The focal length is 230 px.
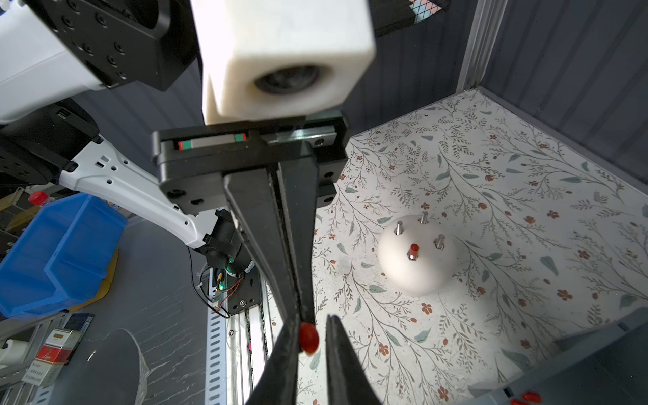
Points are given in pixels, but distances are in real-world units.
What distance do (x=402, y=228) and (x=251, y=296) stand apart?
0.317 meters

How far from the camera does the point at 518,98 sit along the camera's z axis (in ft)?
1.908

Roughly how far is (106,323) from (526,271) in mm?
845

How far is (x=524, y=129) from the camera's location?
54.4cm

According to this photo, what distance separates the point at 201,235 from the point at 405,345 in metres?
0.367

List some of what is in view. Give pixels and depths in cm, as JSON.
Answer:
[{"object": "smooth white egg-shaped dome", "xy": [417, 266], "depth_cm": 32.6}]

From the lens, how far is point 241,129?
103mm

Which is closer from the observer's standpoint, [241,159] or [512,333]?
[241,159]

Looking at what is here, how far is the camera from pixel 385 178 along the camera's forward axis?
55.8cm

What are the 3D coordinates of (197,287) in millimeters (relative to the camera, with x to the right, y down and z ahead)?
(-260, 186, 508)

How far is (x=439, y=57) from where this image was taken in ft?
1.995

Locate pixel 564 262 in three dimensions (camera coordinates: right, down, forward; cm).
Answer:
(41.0, 9.8, 37.1)

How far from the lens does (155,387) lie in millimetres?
413

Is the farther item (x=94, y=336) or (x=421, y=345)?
(x=94, y=336)

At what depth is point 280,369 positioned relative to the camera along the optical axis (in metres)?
0.066

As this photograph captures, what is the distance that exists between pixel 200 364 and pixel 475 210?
59.5 cm

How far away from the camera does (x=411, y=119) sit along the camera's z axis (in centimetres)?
65.5

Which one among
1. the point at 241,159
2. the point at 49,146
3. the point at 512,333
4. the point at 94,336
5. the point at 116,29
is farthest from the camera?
the point at 94,336
